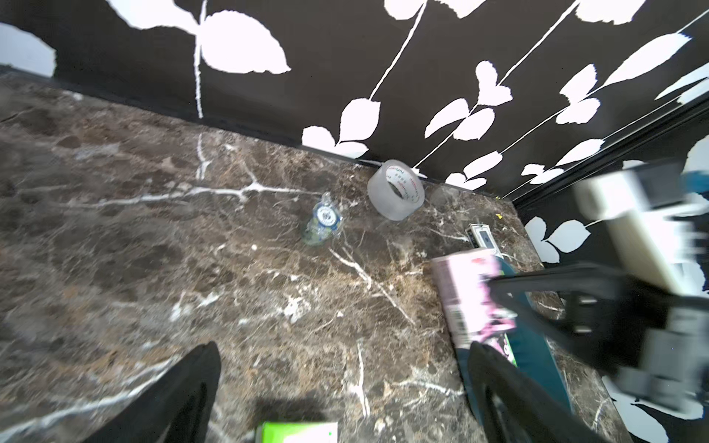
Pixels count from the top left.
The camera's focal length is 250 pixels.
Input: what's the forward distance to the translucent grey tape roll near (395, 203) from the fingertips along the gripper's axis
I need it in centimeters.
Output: I'd say 33.0 centimeters.
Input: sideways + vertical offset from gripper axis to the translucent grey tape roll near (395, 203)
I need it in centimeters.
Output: Move the gripper 8.1 centimeters to the right and 9.0 centimeters down.
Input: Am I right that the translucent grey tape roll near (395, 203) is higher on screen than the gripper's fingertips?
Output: Yes.
